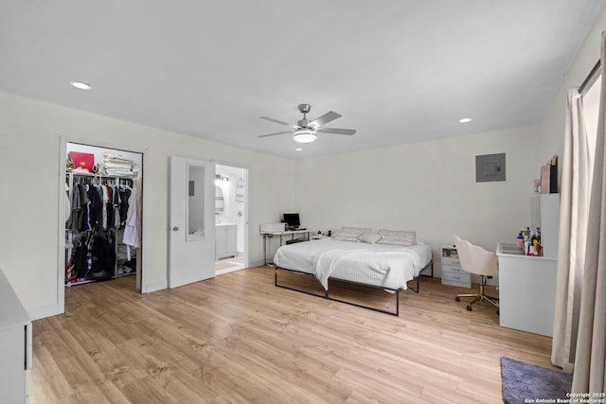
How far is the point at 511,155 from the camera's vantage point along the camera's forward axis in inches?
168

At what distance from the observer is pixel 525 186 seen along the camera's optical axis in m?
4.18

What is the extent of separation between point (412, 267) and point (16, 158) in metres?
5.13

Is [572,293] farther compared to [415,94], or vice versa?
[415,94]

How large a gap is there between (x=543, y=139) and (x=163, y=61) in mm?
4975

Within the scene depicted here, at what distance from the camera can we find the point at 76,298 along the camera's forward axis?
12.4 ft

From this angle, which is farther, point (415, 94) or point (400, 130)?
point (400, 130)

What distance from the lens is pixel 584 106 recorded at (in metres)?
2.19

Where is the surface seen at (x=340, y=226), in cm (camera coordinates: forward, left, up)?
(620, -90, -59)

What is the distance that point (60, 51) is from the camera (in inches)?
83.1

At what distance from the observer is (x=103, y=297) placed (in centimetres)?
384

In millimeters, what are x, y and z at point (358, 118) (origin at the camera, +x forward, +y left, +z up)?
(3730, -805, 1210)

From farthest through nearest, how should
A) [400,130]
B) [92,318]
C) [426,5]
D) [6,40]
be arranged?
[400,130]
[92,318]
[6,40]
[426,5]

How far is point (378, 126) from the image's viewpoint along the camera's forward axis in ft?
13.5

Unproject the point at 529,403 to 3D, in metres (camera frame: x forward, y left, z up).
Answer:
(1.76, -1.56, -1.38)

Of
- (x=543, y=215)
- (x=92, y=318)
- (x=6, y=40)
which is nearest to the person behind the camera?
(x=6, y=40)

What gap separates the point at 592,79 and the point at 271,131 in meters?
3.61

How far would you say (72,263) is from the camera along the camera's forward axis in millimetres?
4500

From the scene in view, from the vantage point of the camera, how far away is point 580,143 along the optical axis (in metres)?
2.02

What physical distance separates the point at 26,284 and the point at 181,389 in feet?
8.68

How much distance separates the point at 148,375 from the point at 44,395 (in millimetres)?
650

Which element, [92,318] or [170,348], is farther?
[92,318]

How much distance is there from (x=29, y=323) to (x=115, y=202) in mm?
4499
